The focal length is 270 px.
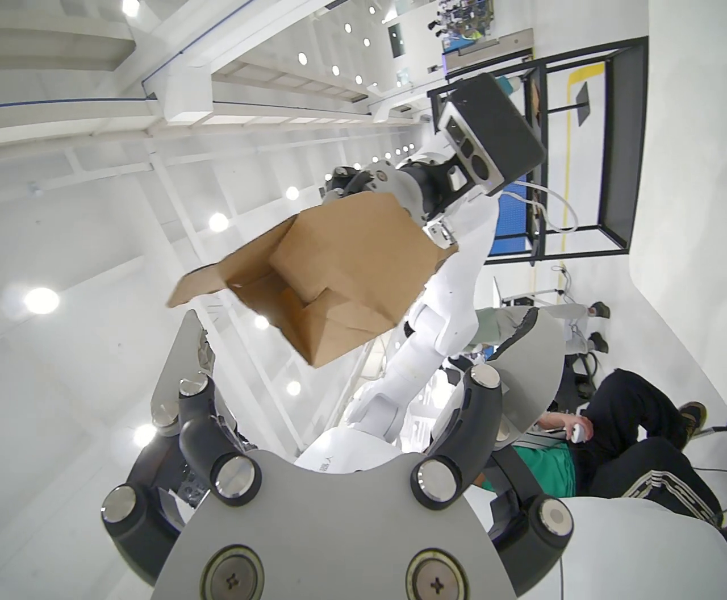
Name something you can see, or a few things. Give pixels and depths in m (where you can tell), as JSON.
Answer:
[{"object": "black rack", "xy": [540, 171]}, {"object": "carton", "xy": [341, 273], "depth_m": 0.140}]

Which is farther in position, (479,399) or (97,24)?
(97,24)

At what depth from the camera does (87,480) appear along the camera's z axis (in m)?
2.665

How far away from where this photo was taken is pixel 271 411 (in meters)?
4.135

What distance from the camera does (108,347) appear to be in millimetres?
2884

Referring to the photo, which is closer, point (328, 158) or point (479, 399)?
point (479, 399)

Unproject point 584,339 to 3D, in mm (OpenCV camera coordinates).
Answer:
(1840, 352, 1947)

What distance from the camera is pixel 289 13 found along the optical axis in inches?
101.84

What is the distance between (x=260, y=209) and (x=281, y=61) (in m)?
2.128

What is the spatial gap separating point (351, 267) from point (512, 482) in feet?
0.351

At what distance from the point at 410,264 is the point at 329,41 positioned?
19.901ft

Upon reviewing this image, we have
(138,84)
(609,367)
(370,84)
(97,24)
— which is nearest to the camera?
(609,367)

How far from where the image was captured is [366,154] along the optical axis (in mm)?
5765

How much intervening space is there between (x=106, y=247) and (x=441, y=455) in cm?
380.8

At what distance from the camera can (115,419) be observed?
9.492ft

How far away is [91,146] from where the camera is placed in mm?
2751

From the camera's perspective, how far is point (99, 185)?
2823 millimetres

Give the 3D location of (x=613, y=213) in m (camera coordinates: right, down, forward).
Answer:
(1.091, -0.318, 1.001)
